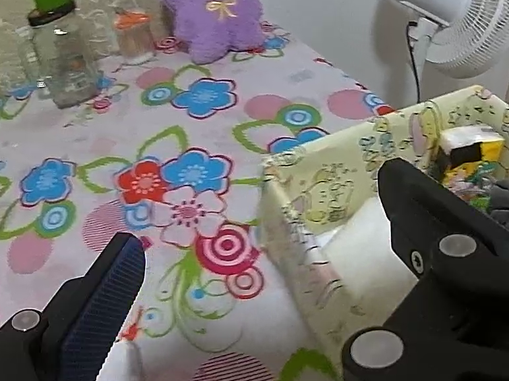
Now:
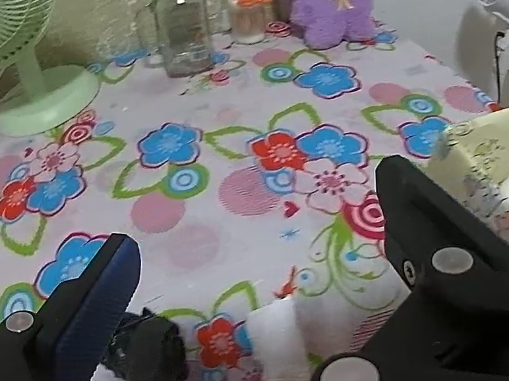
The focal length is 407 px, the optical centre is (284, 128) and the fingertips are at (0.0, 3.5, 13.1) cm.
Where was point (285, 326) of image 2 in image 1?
[120, 369]
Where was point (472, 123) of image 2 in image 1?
[301, 150]
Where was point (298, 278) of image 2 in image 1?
[144, 318]
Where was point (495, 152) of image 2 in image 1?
[344, 176]
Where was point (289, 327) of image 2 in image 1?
[124, 370]
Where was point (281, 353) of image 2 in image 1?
out of view
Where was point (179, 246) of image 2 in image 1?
[43, 287]
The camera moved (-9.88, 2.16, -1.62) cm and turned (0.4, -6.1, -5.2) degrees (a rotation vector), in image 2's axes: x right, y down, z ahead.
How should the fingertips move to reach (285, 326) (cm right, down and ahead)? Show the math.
Same point in image 1: (120, 369)
Lens distortion: too large to triangulate
Depth ≈ 24.1 cm
Right of the camera ≈ 0.0 cm
Down from the camera ≈ 12.8 cm
Offset = (right, down, depth) − fingertips = (0.0, 12.8, 24.1) − (0.0, 3.5, 13.1) = (0.0, 9.3, 11.0) cm
Would closing now pinch that exact spot? no
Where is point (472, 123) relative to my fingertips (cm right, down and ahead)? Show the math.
Same point in image 1: (301, 150)
Lens distortion: too large to triangulate
Depth ≈ 26.8 cm
Right of the camera ≈ 13.4 cm
Down from the camera ≈ -0.3 cm
Offset = (right, down, depth) − fingertips = (13.4, -0.3, 26.8) − (0.0, 3.5, 13.1) = (13.4, -3.8, 13.7) cm
Would closing now pinch that exact spot? no
